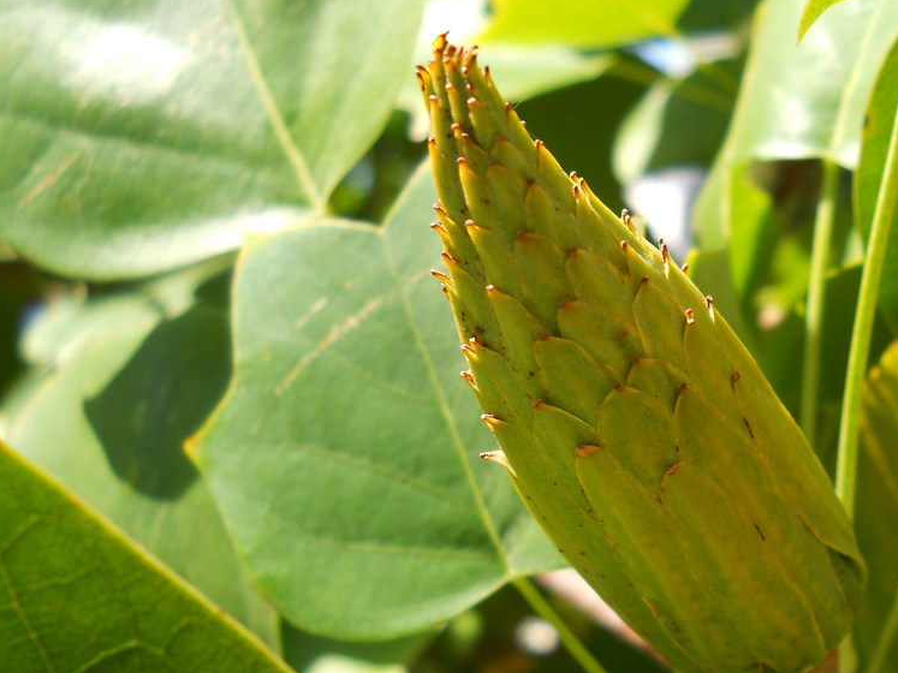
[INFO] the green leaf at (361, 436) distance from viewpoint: 15.1 centimeters
